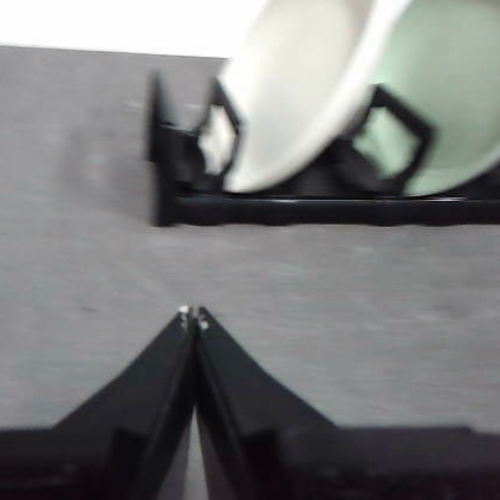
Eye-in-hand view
**How long is a straight line from the fingertips to the green plate at (474, 75)? A rough figure will do.**
15 inches

